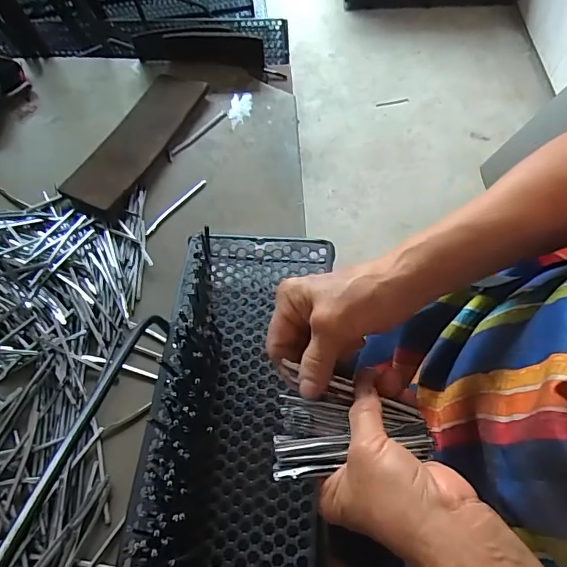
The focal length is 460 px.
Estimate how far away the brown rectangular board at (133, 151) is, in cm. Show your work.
Edge pixels: (196, 80), (83, 204)
True size ~ 22.5 cm
Size in pixels = sqrt((196 - 83)**2 + (204 - 80)**2) = 168 px
Distance = focal length * true size / size in pixels = 460 * 22.5 / 168 = 61.6 cm
